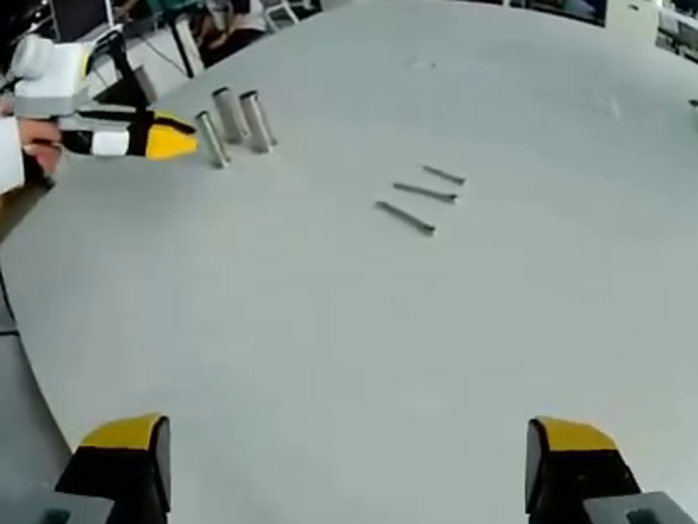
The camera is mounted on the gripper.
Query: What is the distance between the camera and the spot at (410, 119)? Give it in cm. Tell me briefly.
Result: Close to 34.9 cm.
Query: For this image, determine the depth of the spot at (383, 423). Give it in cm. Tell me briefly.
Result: It's roughly 16.8 cm from the lens.
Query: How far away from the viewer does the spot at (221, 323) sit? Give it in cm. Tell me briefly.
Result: Maybe 22.3 cm.
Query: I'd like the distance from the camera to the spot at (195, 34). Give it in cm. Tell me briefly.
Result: Depth: 190.7 cm.
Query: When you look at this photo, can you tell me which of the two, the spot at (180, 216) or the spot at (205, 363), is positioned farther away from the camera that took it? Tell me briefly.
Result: The spot at (180, 216) sits farther back.
